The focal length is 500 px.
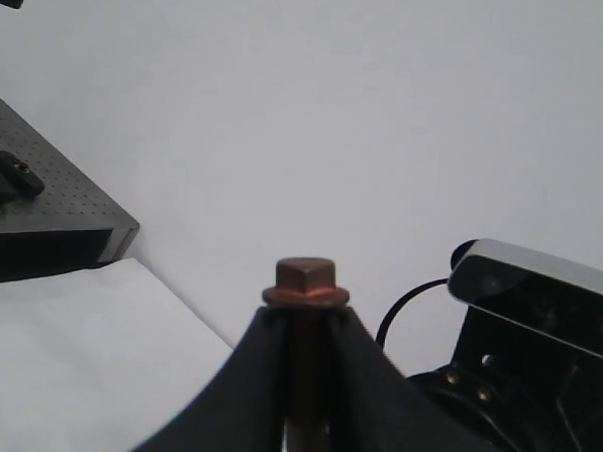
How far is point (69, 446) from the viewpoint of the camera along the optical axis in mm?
480

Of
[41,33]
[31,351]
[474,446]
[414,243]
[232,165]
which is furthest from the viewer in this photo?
[41,33]

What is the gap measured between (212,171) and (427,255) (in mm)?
342

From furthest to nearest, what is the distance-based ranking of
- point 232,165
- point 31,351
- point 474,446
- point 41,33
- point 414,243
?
point 41,33, point 232,165, point 414,243, point 31,351, point 474,446

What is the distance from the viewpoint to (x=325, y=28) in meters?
0.678

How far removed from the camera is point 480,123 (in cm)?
61.7

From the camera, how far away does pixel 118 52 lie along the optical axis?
0.803m

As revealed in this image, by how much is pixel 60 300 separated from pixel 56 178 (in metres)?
0.230

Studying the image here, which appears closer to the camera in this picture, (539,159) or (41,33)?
(539,159)

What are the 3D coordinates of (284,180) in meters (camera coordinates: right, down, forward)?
(-0.025, -0.067, 0.718)

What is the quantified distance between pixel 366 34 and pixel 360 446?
0.662 metres

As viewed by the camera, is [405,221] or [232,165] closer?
[405,221]

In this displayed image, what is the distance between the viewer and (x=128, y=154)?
814 millimetres

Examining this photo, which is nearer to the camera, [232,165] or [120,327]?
[120,327]

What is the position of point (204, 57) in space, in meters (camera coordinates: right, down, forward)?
(-0.147, -0.256, 0.749)

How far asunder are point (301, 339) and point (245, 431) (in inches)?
1.61

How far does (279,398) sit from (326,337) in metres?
0.016

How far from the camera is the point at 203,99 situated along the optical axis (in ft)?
2.479

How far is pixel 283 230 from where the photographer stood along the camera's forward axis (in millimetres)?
725

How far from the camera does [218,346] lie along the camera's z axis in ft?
2.491

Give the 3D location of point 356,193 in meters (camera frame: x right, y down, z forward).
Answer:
(0.075, -0.045, 0.681)

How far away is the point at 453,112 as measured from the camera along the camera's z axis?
0.628 meters
